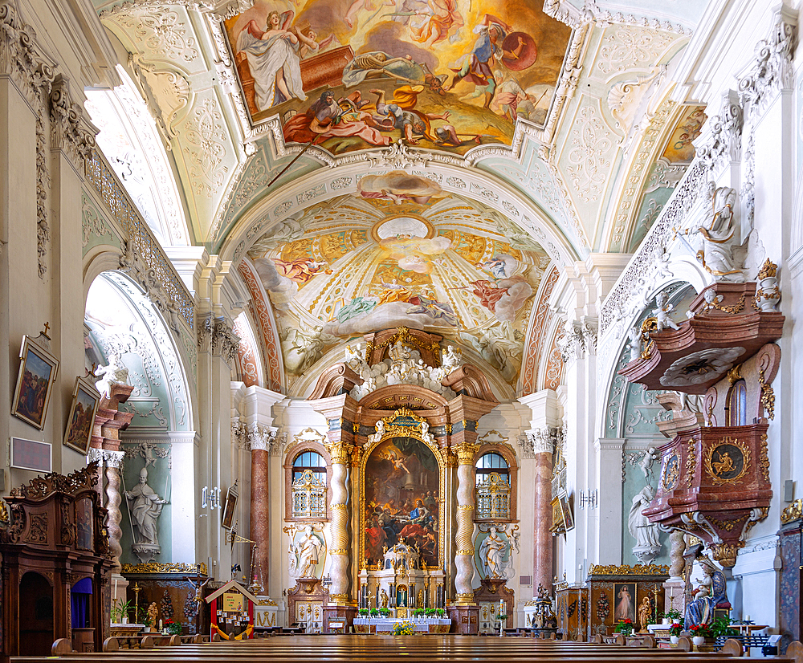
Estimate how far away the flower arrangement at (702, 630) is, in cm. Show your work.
Opposite edges: (689, 630), (713, 632)
True span ≈ 24.2 cm
Span in the image = √((713 - 689)² + (632 - 630)²) = 24 px
Focal length ≈ 920 px
Distance = focal length · true span / span in the image = 920 · 24.2 / 24 = 927.7 cm
